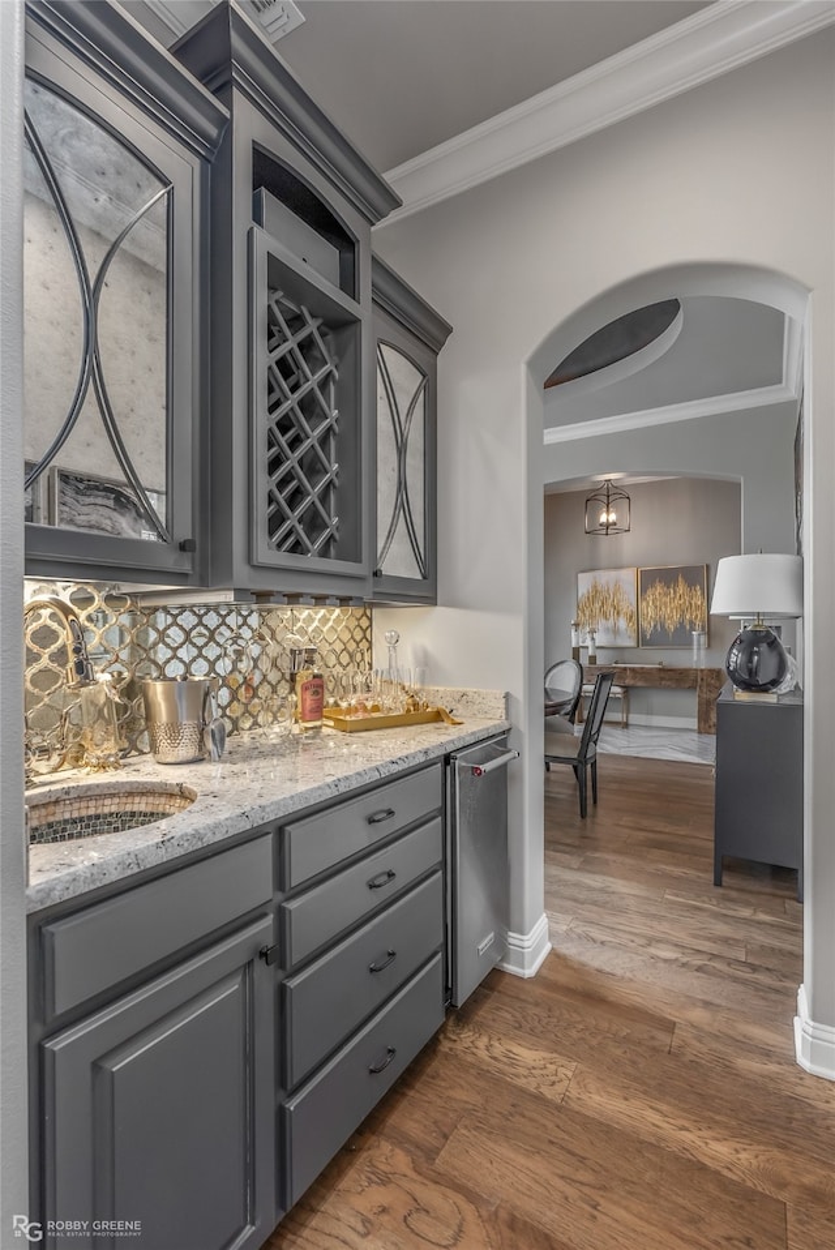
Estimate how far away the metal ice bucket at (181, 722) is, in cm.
152.1
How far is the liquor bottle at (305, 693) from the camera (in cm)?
208.4
